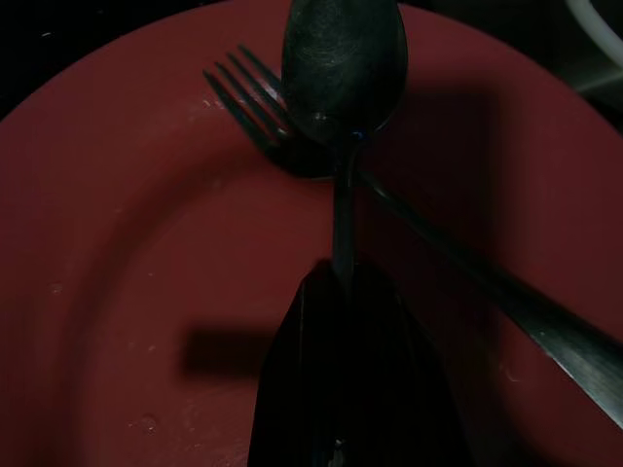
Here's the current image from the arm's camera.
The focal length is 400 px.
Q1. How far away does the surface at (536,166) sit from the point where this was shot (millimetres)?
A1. approximately 108 millimetres

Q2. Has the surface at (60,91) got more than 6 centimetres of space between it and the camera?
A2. yes

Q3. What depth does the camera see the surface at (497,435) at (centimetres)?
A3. approximately 10.1 centimetres

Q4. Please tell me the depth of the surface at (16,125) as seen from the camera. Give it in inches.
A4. approximately 4.7 inches

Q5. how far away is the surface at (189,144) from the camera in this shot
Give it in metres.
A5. approximately 0.123 metres

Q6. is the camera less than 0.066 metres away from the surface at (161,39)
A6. no

